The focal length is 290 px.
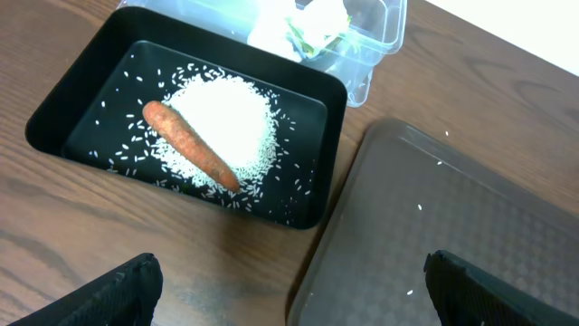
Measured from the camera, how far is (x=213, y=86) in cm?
35.1

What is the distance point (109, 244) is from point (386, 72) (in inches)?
15.88

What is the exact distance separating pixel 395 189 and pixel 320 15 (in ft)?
0.716

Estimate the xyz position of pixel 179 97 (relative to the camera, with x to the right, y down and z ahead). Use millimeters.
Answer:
(-128, -76, 336)

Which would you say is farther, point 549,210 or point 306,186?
point 549,210

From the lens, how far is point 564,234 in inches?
14.97

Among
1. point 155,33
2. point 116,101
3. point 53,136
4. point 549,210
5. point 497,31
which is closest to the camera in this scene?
point 53,136

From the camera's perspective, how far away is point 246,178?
313mm

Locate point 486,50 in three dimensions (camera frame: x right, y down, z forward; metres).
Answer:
(0.336, -0.195, 0.502)

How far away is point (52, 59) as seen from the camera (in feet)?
1.064

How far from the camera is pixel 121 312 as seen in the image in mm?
76

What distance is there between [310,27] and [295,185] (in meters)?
0.177

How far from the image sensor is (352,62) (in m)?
0.337

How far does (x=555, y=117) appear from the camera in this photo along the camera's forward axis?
47.3cm

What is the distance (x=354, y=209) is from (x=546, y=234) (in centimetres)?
26.6

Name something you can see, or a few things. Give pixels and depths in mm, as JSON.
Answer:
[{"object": "black tray", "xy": [68, 109], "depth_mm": 284}, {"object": "orange carrot", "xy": [191, 146], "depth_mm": 294}, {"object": "yellow-green wrapper", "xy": [317, 32], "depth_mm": 326}]

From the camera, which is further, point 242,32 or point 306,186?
point 242,32

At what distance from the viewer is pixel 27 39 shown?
328mm
